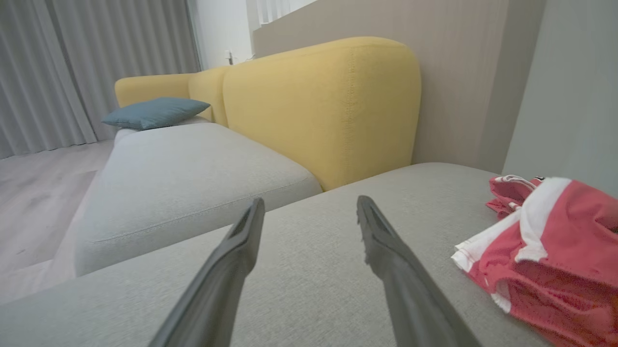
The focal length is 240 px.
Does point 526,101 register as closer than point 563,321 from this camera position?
No

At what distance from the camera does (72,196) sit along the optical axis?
4.508 ft

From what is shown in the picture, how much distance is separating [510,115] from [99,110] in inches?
150.06

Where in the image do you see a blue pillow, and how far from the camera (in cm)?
(154,111), 137.6 cm

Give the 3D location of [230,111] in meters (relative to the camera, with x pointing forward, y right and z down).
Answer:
(1.366, -0.460, -0.423)

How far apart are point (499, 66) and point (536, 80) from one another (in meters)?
0.13

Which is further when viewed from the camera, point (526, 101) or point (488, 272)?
point (526, 101)

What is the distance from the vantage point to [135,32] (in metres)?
2.70

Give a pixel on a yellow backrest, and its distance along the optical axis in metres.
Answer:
(328, 106), 0.611 metres

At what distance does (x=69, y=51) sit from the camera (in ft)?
7.97

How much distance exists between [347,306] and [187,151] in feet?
2.52

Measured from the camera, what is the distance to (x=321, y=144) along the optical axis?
2.205 feet

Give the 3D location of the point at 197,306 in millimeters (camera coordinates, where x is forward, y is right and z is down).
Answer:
(57, -28, 31)

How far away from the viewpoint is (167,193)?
0.53 metres

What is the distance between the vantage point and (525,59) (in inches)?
22.42

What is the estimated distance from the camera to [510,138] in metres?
0.66

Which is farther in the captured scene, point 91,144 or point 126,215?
point 91,144

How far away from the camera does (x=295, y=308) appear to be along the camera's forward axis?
0.22 meters

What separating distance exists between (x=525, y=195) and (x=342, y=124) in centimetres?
39.4
